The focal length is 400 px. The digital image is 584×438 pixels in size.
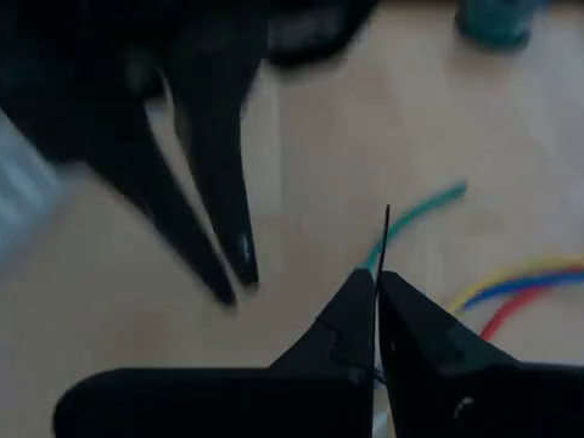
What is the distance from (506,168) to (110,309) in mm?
242

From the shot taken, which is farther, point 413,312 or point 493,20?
point 493,20

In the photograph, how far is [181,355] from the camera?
0.188 meters

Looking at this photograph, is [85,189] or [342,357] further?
[85,189]

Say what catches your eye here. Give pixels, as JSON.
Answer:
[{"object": "thin black zip tie", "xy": [385, 237]}]

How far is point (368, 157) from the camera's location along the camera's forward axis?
25.2 cm

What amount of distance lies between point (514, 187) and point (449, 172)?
0.040m

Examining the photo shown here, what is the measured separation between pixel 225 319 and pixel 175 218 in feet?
0.252

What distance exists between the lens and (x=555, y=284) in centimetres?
19.5

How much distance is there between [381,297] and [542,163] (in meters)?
0.218

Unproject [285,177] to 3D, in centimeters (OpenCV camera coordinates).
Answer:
(-0.4, -2.6, 24.5)

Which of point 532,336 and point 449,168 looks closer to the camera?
point 532,336

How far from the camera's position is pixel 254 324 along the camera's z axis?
0.194 metres

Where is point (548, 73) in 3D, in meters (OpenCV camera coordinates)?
(0.204, -0.116, 0.294)

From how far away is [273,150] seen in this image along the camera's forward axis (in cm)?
25.8

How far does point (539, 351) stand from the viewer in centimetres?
17.7

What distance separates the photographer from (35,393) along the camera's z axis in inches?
7.17

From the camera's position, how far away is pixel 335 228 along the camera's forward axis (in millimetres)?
222
